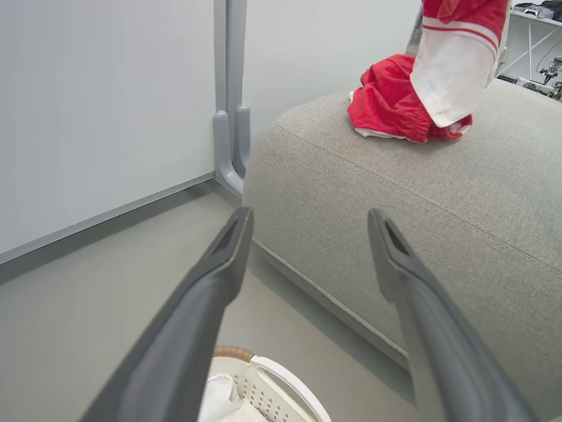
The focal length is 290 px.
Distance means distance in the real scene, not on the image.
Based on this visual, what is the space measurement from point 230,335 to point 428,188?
40.4cm

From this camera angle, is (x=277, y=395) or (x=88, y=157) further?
(x=88, y=157)

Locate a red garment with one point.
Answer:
(389, 106)

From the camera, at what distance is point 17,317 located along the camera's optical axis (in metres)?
0.482

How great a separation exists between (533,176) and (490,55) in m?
0.163

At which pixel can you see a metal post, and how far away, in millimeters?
[228,118], 716 millimeters

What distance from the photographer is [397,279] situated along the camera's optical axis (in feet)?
0.272

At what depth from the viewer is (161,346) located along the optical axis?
63 millimetres

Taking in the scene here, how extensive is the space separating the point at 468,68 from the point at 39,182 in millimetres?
664

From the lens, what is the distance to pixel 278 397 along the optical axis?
1.109ft

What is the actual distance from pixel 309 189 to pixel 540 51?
134.15 inches

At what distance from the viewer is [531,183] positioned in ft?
1.069

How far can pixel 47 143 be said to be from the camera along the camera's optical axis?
1.557 ft

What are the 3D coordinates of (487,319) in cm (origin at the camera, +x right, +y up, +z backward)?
(23.2, -12.1, -29.0)

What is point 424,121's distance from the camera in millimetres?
345

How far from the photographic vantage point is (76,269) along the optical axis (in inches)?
22.53

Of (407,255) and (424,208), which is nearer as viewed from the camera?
(407,255)

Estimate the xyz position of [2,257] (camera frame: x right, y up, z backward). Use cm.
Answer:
(-48.7, -8.1, -50.1)

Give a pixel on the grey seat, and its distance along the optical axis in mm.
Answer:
[454,223], 309 mm

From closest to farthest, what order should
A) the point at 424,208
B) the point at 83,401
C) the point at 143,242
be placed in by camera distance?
the point at 424,208 → the point at 83,401 → the point at 143,242
